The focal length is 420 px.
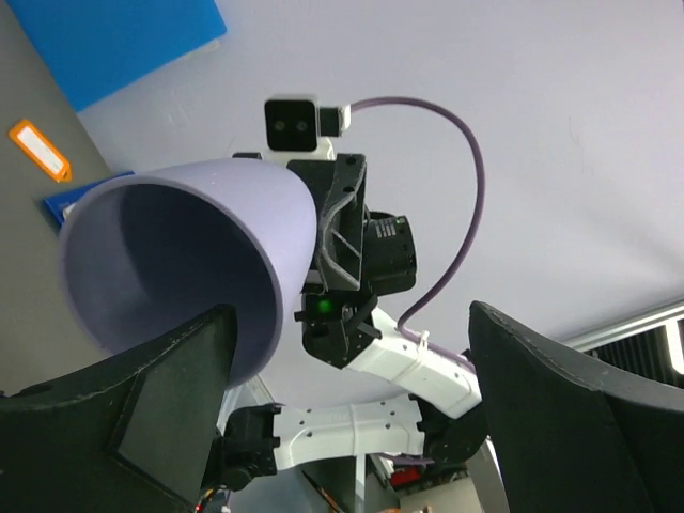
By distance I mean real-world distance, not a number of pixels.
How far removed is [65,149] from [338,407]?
1.747 feet

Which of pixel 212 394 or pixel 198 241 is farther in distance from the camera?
pixel 198 241

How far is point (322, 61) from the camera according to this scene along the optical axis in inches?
26.54

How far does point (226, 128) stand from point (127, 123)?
16.9cm

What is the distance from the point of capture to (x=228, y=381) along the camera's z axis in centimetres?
13.9

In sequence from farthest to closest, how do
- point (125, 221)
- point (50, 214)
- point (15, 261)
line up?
point (50, 214) → point (15, 261) → point (125, 221)

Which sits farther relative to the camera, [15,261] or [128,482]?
[15,261]

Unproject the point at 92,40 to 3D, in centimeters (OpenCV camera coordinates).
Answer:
(-39.0, -33.2, 63.1)

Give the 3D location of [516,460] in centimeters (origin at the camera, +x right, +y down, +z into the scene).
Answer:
(4.2, 5.1, 10.3)

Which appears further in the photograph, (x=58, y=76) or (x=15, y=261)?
(x=58, y=76)

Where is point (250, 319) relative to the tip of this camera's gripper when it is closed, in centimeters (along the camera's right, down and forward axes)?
(-4.0, 0.6, 2.1)

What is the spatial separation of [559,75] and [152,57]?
2.129ft

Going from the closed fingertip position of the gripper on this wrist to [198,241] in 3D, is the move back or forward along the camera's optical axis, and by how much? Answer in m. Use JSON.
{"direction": "forward", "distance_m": 0.034}

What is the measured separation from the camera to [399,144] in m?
0.724

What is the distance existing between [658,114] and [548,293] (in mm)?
360

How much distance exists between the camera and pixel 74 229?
12.4 centimetres

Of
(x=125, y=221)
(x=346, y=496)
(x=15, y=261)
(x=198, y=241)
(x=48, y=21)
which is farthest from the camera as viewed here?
(x=346, y=496)

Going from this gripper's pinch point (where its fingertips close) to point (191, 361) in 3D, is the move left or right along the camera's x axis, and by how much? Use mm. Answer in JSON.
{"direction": "left", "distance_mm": 42}

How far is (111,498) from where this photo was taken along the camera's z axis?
76mm

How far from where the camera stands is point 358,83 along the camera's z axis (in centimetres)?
68.7

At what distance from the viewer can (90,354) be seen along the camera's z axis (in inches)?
19.74

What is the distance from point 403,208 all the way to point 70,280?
671 millimetres

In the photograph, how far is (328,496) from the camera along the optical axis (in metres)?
0.916

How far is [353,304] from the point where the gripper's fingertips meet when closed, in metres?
0.251

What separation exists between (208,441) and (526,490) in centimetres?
8.6

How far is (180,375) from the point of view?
3.98 inches

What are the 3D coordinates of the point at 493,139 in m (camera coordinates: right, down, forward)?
(0.251, -0.203, 0.717)
